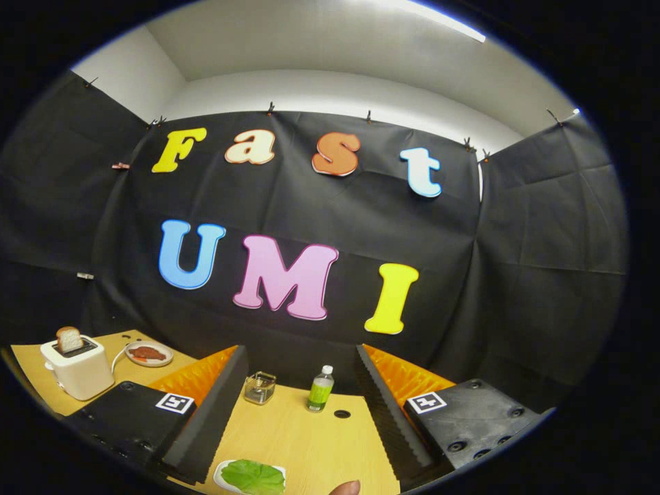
Operator: Of pixel <234, 134> and the green bottle near <320, 388>, which lies nearer to the camera?
Robot: the green bottle near <320, 388>
Operator: How far is the green bottle near <320, 388> from the plate near <149, 355>? A rough figure will do.
Robot: about 67 centimetres
Operator: From where this photo was taken, how far away is the plate near <149, 355>? A rough figure will do.
Robot: about 56 centimetres
Operator: distance from camera to pixel <308, 164>? A rough figure will do.
Robot: about 88 centimetres
Operator: What depth would a depth sensor at the camera report for pixel <269, 232>? A rough figure will do.
Robot: about 83 centimetres
Operator: Quick check: how far is pixel <392, 267> from pixel <215, 185>? A rough figure will do.
Robot: about 83 centimetres
